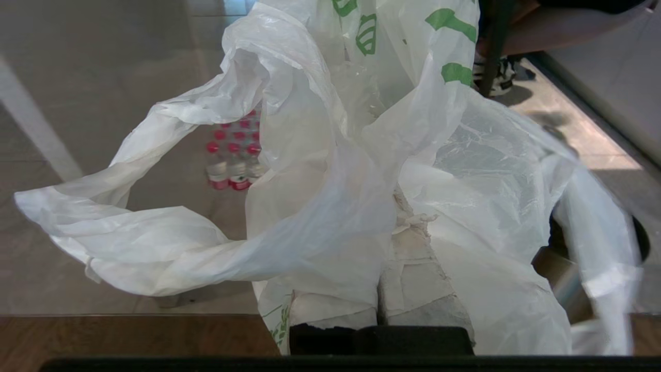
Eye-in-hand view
### Which is closer to the camera if you compare the spot at column 601, row 16 and the spot at column 251, row 321?
The spot at column 251, row 321

### Please identify which of the spot at column 128, row 45 and the spot at column 615, row 39 is nearest the camera.
The spot at column 128, row 45

### What's the z-distance of the spot at column 65, row 101 from the camera? Round it.
Approx. 53 centimeters

